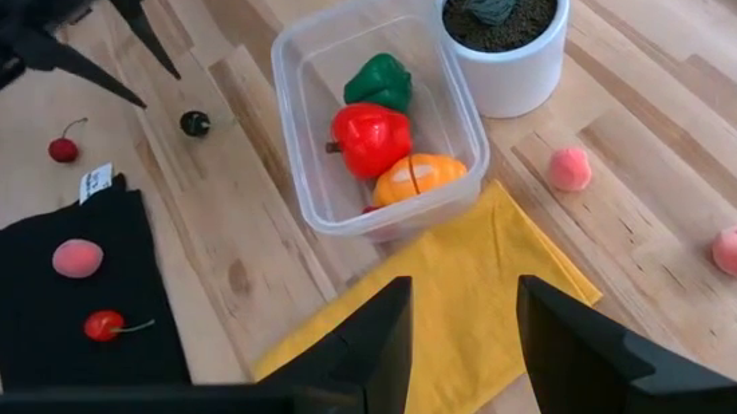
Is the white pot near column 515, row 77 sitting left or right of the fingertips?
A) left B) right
B
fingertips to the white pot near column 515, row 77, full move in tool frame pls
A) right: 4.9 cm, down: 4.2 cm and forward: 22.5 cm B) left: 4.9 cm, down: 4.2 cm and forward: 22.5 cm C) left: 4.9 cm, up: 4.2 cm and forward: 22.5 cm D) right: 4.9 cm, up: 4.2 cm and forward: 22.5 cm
D
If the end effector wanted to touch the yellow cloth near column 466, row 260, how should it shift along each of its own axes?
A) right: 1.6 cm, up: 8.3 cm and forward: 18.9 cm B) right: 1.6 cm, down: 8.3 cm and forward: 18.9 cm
B
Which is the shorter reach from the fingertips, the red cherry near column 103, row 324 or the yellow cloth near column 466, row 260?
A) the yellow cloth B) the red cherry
A
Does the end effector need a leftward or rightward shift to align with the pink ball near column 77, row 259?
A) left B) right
A
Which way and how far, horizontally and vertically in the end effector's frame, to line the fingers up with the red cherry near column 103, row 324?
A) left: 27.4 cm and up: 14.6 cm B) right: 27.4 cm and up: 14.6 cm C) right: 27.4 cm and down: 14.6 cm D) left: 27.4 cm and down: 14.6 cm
D
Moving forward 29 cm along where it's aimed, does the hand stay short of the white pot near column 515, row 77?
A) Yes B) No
B
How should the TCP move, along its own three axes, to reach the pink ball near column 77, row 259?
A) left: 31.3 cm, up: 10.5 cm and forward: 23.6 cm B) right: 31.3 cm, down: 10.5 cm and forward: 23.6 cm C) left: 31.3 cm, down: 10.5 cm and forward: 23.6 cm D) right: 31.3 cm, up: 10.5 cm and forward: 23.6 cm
C
